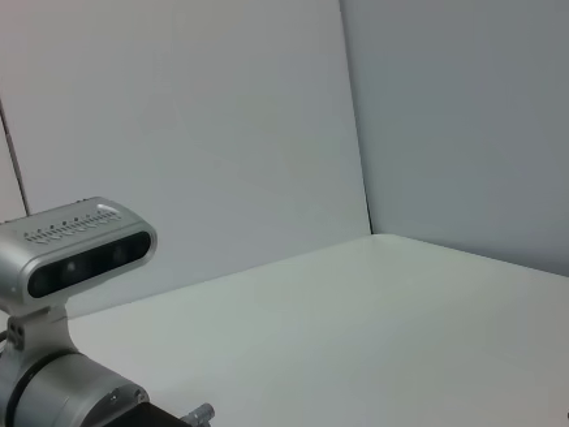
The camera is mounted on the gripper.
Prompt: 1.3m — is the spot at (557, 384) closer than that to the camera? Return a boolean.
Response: True

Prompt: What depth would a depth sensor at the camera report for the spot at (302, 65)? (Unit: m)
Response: 0.92m

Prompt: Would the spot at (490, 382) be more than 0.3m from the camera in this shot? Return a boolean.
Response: True

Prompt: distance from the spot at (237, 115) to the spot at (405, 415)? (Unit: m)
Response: 0.47m

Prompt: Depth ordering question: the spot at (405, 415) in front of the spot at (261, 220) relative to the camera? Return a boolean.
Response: True

